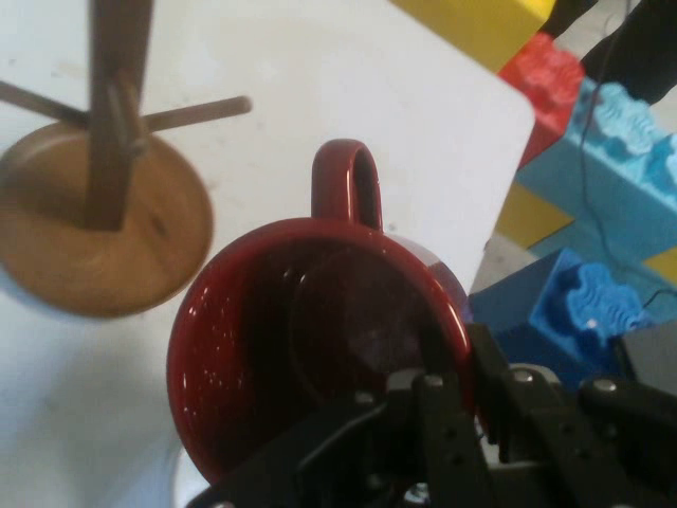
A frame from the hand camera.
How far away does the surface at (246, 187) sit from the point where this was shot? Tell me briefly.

Estimated at 510 millimeters.

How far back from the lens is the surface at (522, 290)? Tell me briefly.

It's 1000 millimeters away.

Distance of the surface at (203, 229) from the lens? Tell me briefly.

It's roughly 477 millimeters from the lens.

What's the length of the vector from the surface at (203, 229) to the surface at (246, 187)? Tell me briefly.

Close to 55 millimeters.

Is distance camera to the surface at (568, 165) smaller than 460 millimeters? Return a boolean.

False

